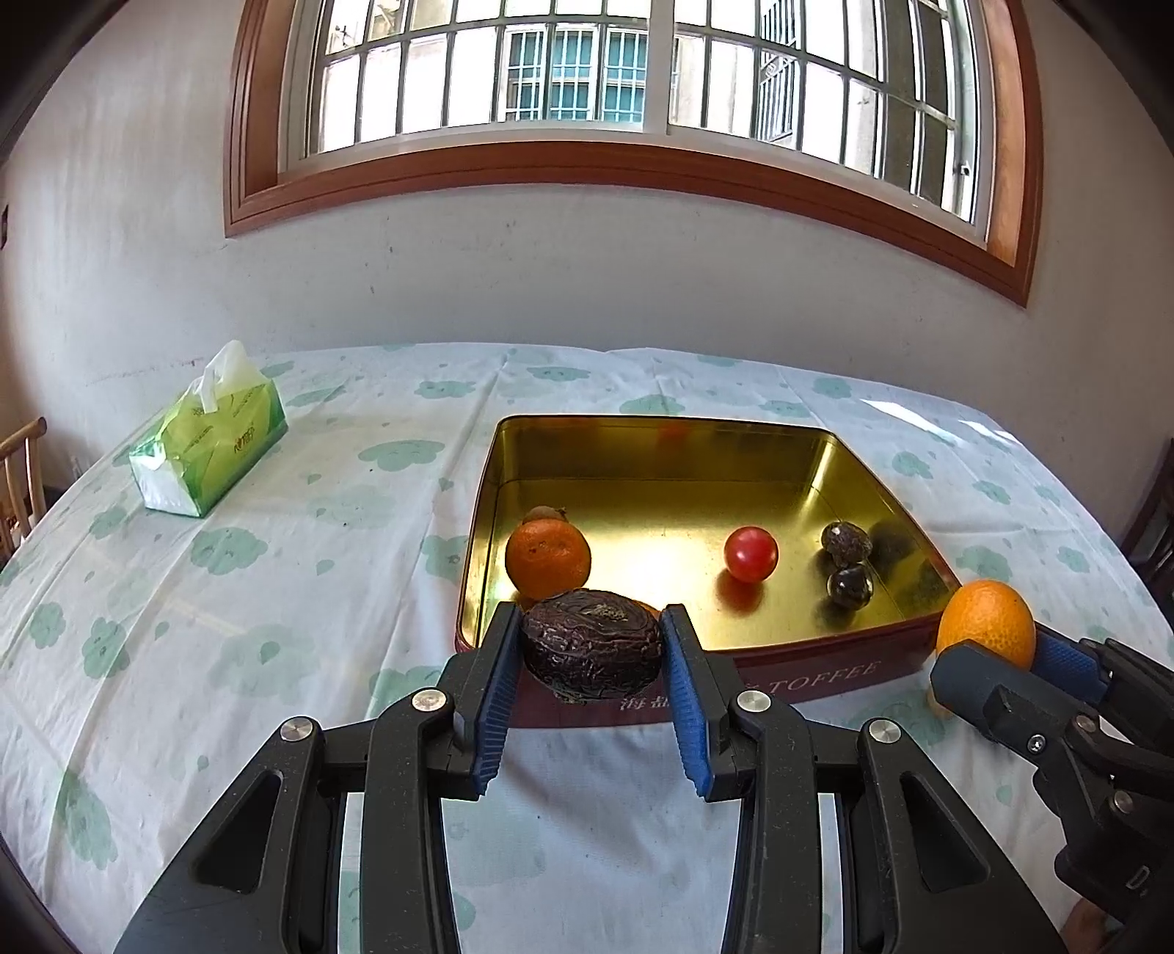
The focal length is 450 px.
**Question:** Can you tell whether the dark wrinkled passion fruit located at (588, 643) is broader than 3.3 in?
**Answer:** no

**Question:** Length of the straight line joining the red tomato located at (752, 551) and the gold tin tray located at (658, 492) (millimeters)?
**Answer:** 91 mm

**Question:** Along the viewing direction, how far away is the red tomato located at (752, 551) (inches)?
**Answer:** 8.8 in

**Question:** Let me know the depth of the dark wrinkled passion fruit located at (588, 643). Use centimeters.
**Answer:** 10.1 cm

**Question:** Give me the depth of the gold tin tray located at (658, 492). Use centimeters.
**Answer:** 30.0 cm

